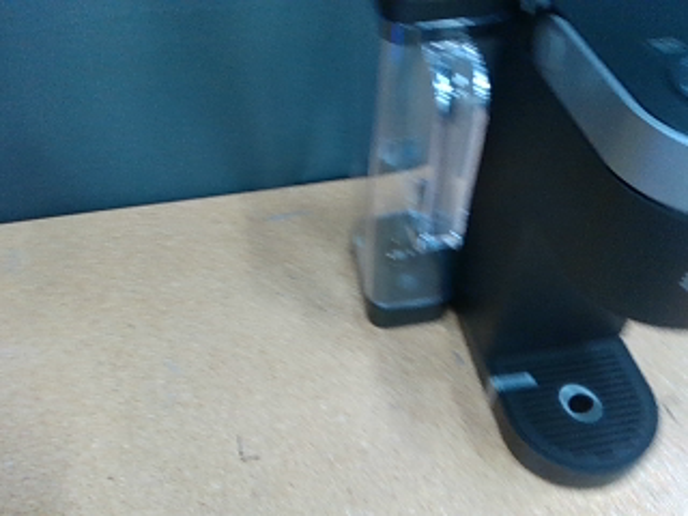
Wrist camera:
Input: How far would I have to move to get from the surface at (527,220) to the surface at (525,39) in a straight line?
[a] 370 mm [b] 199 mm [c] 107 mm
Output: c
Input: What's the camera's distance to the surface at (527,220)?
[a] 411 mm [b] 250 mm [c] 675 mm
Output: a
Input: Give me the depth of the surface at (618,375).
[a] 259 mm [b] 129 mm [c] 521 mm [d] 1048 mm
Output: c
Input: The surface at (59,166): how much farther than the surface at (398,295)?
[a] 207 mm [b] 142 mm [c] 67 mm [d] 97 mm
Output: d
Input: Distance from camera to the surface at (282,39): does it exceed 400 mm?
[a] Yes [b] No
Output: a
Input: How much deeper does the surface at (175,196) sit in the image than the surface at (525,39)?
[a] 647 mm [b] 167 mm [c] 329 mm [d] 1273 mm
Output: c
